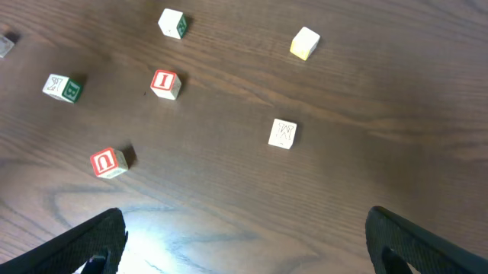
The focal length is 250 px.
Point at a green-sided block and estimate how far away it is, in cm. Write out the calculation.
Pixel: (72, 92)
Edges: (68, 100), (76, 83)
Size in the image = √((76 - 68)² + (100 - 83)²) = 19 px
Physical size ≈ 2.9 cm
Depth = focal length · physical size / size in the image = 250 · 2.9 / 19 = 38.2 cm
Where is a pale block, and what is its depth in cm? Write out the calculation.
Pixel: (284, 129)
Edges: (279, 146), (286, 121)
Size in the image = √((286 - 279)² + (146 - 121)²) = 26 px
Physical size ≈ 3.4 cm
Depth = focal length · physical size / size in the image = 250 · 3.4 / 26 = 32.7 cm
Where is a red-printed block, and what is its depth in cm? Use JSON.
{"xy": [109, 163], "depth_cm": 32.0}
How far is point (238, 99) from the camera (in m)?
0.372
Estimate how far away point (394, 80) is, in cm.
37.2
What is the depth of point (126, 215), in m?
0.332
